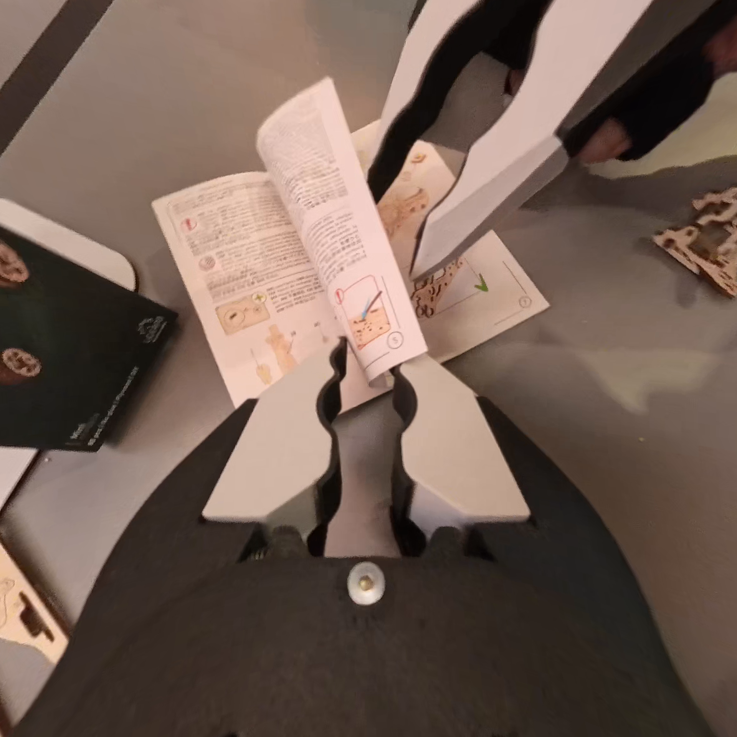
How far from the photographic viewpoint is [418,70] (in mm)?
114

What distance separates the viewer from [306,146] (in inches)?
5.82

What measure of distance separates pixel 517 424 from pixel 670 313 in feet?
0.49

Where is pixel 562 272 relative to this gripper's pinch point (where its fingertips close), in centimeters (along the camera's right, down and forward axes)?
(11.0, -3.9, 2.3)

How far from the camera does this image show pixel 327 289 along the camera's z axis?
5.41 inches

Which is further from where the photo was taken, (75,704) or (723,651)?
(723,651)

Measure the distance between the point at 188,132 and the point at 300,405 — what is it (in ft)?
0.83

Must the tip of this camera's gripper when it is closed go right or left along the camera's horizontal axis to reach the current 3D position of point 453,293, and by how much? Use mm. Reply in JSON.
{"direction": "right", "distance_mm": 49}

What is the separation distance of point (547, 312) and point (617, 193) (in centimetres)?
8.4

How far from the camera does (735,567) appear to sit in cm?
14.0

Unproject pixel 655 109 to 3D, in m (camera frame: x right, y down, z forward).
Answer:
(0.092, -0.083, 0.099)

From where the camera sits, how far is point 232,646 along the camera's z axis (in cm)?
4.3

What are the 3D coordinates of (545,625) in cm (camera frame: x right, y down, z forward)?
(2.6, 3.7, 4.5)

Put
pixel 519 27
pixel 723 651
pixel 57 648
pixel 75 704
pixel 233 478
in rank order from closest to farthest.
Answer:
1. pixel 75 704
2. pixel 233 478
3. pixel 519 27
4. pixel 723 651
5. pixel 57 648

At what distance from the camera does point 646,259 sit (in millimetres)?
171

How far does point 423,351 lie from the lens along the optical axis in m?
0.12

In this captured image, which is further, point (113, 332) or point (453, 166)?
point (453, 166)

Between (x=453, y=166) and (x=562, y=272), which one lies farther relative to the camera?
(x=453, y=166)

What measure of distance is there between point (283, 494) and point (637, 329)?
195mm

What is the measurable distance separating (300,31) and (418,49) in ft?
0.63

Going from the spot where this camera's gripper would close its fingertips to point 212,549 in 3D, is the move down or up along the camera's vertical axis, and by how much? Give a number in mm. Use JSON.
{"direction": "down", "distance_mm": 49}

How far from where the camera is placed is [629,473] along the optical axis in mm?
152

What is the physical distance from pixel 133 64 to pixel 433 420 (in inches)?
14.47

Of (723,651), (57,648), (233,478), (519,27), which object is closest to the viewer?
(233,478)

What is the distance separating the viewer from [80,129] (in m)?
0.24

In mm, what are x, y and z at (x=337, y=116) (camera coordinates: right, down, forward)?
(-15, -117, 144)

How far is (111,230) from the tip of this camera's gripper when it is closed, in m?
0.21
